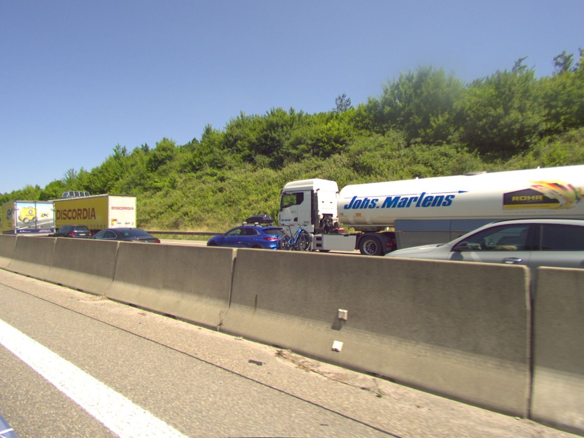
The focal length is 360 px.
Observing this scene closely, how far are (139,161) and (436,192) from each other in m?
58.2

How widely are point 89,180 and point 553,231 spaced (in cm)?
8398

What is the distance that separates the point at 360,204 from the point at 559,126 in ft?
70.9

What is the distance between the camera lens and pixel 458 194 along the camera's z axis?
44.6 ft

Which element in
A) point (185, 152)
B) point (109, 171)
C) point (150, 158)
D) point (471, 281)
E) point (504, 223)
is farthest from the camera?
point (109, 171)

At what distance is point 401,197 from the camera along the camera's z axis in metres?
14.8

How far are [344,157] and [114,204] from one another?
822 inches

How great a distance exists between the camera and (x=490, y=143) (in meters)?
29.7

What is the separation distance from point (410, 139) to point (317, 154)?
9.99m

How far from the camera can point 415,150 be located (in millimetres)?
31493

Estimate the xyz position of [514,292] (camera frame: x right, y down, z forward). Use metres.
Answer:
(1.82, 0.59, 3.15)

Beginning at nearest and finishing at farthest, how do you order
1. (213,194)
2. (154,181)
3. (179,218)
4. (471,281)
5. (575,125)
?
(471,281) < (575,125) < (179,218) < (213,194) < (154,181)

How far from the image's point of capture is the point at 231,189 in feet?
132

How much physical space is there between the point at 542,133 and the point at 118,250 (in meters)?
32.1

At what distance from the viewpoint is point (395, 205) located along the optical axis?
14876 millimetres

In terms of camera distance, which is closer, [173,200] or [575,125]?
[575,125]

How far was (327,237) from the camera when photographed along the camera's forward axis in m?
16.7

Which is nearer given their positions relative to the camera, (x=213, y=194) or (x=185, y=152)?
(x=213, y=194)

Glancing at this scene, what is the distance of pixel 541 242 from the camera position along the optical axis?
19.1 feet

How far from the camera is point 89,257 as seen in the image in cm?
794

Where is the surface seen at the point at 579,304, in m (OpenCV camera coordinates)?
(2.14, 0.62, 2.89)

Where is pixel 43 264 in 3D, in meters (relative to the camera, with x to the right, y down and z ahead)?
(-6.84, 1.21, 9.58)
